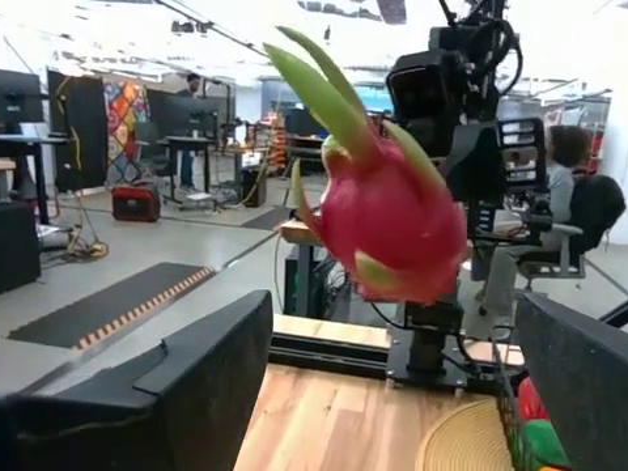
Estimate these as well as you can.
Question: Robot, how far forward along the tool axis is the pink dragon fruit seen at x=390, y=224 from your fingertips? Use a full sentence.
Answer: Counting only the direction the gripper points, the pink dragon fruit seen at x=390, y=224 is ahead of the jaw tips by 1.8 cm.

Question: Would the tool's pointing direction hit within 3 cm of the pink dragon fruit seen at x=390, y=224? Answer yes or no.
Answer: Yes.

